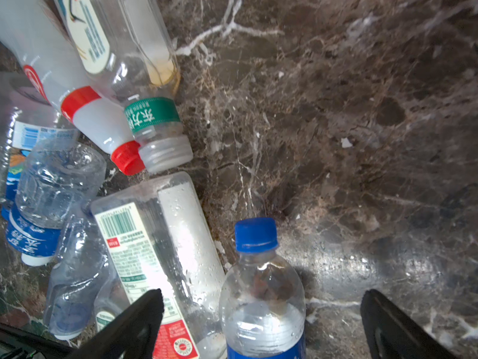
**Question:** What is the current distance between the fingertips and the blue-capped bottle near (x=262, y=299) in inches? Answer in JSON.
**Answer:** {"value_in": 1.5}

